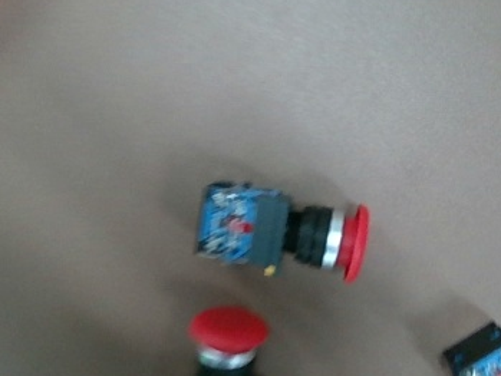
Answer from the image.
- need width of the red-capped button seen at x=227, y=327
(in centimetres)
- Close to 3.7 centimetres.
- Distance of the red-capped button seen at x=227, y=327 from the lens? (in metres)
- Roughly 0.275 metres.
